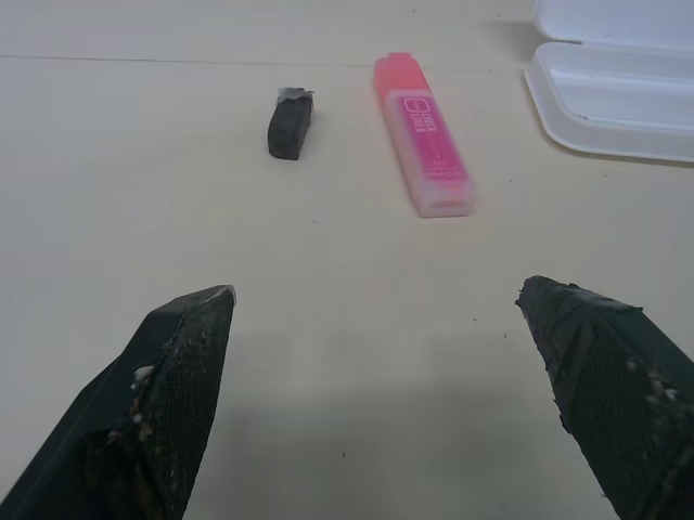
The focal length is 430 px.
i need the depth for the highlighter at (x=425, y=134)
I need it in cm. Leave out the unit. 19.2
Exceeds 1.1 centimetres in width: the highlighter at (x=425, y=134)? yep
